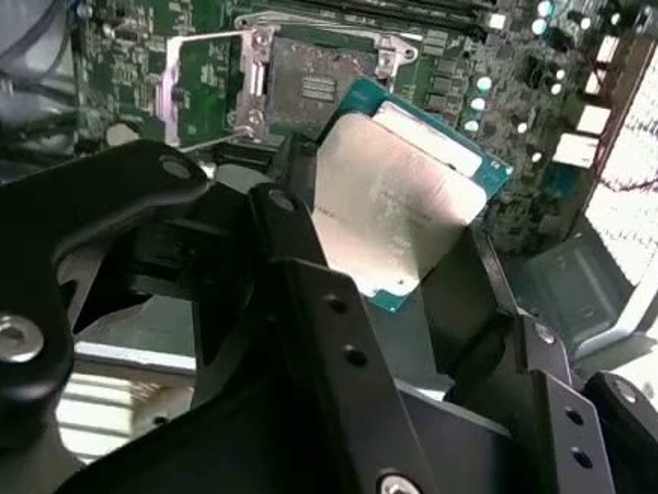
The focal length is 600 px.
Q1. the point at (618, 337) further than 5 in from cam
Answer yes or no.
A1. Yes.

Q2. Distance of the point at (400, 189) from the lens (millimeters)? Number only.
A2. 150

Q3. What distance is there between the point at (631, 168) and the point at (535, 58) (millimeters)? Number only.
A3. 83

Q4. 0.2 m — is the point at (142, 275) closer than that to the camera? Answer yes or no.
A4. Yes.

